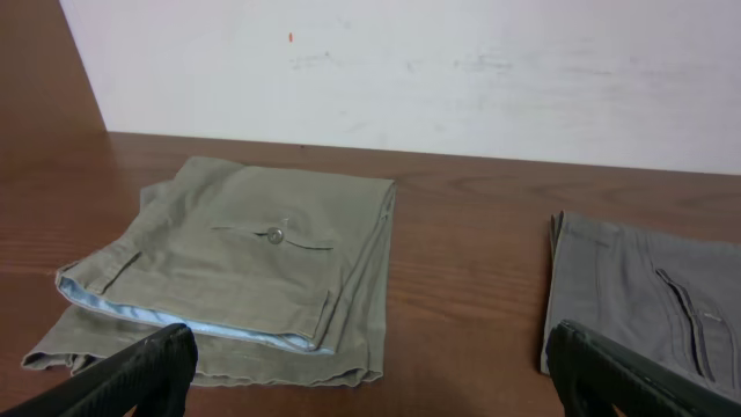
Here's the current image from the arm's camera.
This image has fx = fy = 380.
Left or right of the claw is the grey cloth seen at (197, 265)? Reply in plain English.

Left, judging by the image.

Please report the distance between the lens and the button. Reply in plain English.

That's 37.1 cm.

If you want to line up with the button, is it a left or a right move? Reply in plain English.

The button? left.

How far is the grey cloth seen at (197, 265) from me, looking through this camera? Reply in plain English.

I'd estimate 32.7 cm.

